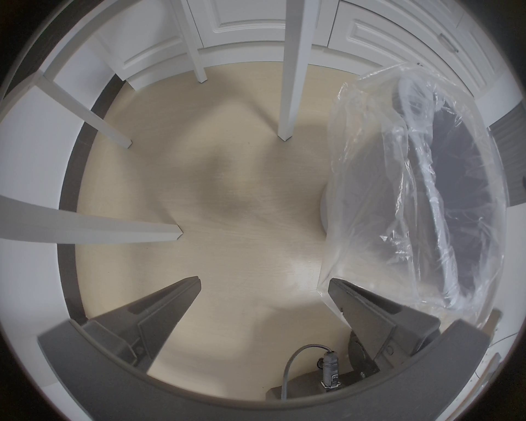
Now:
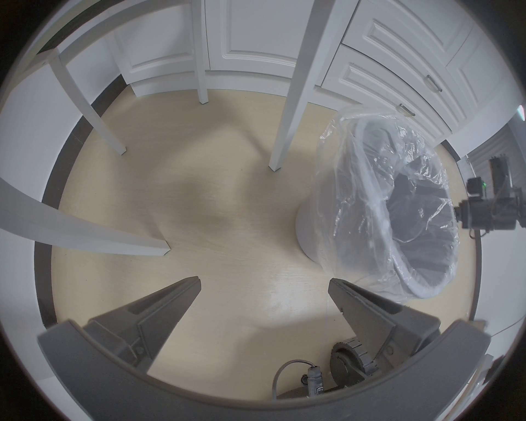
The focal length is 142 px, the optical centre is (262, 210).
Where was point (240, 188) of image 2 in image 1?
[249, 163]
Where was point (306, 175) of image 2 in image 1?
[321, 142]
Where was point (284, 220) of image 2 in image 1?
[298, 193]
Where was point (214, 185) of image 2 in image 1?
[221, 163]
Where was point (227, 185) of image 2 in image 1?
[235, 161]
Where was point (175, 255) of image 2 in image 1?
[188, 238]
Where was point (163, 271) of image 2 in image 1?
[178, 256]
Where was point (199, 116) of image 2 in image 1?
[199, 95]
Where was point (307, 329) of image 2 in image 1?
[326, 311]
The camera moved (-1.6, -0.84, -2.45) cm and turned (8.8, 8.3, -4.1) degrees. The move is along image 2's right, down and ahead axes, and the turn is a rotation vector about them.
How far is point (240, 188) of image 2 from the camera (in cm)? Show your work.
In image 1: (249, 163)
Lens distortion: small
Without the rotation = (249, 163) rotated by (-8.8, -8.3, 4.1) degrees = (231, 184)
Parallax in x = 231 - 240 = -9 px, too small to triangulate
Depth by eye ≈ 33.5 cm
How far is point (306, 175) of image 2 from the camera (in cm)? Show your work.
In image 1: (321, 142)
Lens distortion: too large to triangulate
Depth by eye ≈ 37.0 cm
